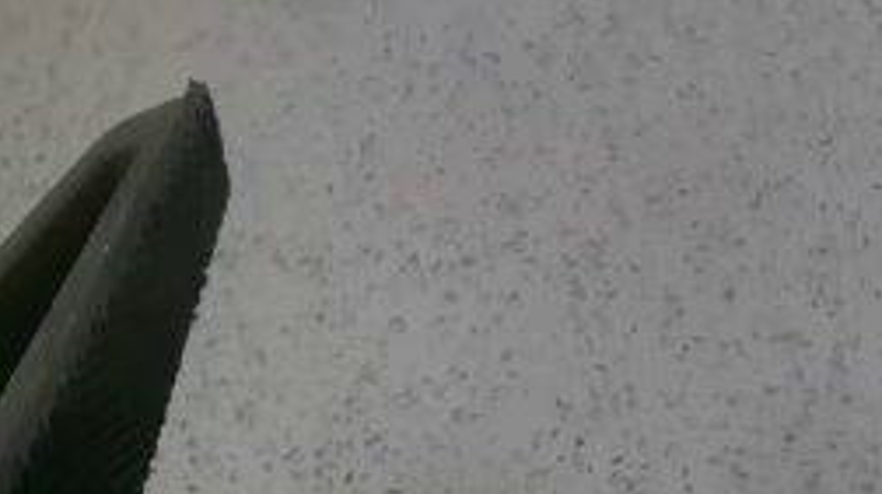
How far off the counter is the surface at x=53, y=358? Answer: Its height is 18.2 cm.
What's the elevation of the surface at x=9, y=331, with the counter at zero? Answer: Its height is 17.9 cm.
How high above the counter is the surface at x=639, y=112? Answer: It's 0.0 cm up.
